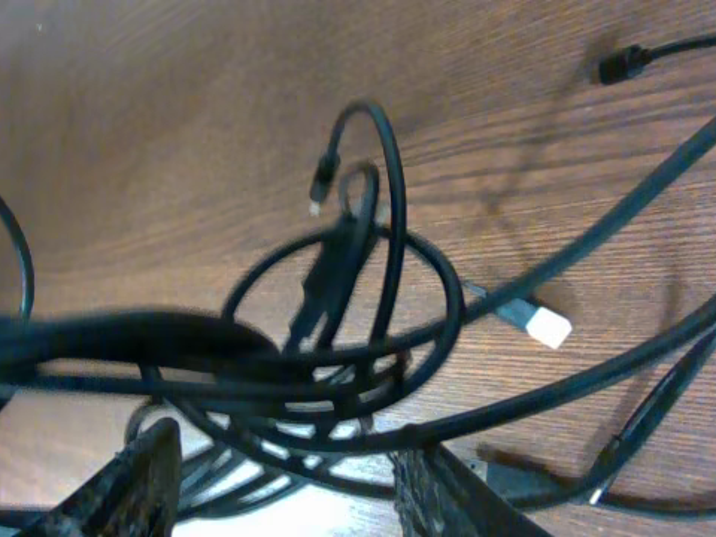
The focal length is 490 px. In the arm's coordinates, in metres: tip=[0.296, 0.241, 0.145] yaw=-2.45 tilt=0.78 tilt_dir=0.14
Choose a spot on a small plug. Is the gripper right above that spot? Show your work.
Small plug: at (622, 66)
Where the gripper would land: (521, 333)
Offset right in the image: about 0.035 m
Offset up in the image: about 0.108 m
Image right, in the arm's axes = (cos(yaw), sin(yaw)) = (cos(-2.45), sin(-2.45)) = (-0.770, -0.638)
Image up, in the arm's axes = (-sin(yaw), cos(yaw)) = (0.638, -0.770)
Move = offset right * image right + offset up * image up = 0.035 * (-0.770, -0.638) + 0.108 * (0.638, -0.770) = (0.042, -0.105) m
New position = tip + move = (0.296, 0.241) + (0.042, -0.105) = (0.338, 0.136) m
Distance to move = sqrt(0.042^2 + (-0.105)^2) = 0.113 m
Lined up (within 0.02 m)? 0.113 >= 0.02, so no
